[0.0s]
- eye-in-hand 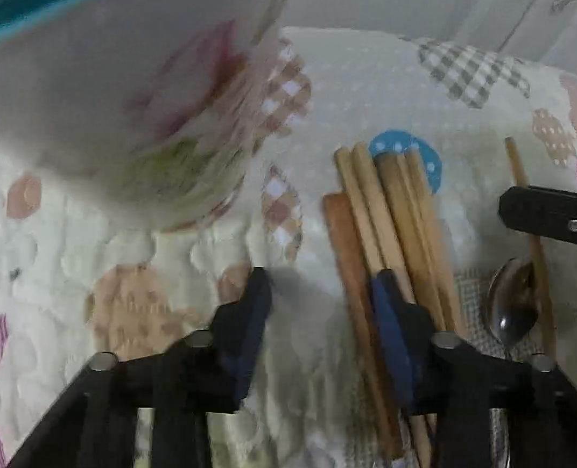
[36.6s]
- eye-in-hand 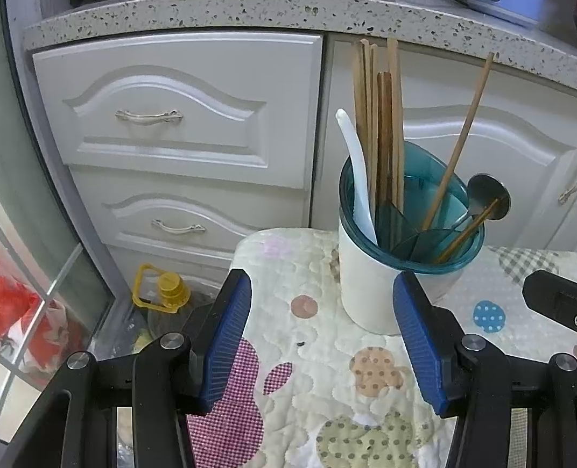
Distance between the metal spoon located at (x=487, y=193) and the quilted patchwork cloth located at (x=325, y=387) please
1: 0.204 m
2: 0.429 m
1: 0.204 m
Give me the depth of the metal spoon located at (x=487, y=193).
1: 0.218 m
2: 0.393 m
1: 0.218 m
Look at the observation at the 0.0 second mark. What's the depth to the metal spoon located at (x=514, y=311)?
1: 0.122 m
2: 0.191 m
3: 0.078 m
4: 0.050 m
1: 0.122 m
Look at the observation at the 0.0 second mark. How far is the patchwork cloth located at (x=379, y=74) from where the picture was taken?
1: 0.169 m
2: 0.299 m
1: 0.169 m
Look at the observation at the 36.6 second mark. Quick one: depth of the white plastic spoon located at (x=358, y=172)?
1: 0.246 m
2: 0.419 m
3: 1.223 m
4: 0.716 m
1: 0.246 m
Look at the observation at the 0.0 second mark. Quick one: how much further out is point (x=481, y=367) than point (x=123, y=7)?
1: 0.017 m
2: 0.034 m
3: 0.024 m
2: 0.034 m
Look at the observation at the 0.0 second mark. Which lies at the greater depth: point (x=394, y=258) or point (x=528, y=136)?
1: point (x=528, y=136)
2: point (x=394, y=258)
1: point (x=528, y=136)
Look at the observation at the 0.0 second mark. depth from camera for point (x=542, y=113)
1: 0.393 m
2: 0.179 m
2: 0.179 m
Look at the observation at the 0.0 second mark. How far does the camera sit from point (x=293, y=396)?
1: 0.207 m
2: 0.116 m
2: 0.116 m
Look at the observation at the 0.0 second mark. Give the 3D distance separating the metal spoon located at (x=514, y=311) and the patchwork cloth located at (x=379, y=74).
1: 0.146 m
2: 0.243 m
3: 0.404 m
1: 0.146 m
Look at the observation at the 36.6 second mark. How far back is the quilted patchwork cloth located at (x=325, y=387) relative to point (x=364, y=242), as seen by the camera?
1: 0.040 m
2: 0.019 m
1: 0.040 m
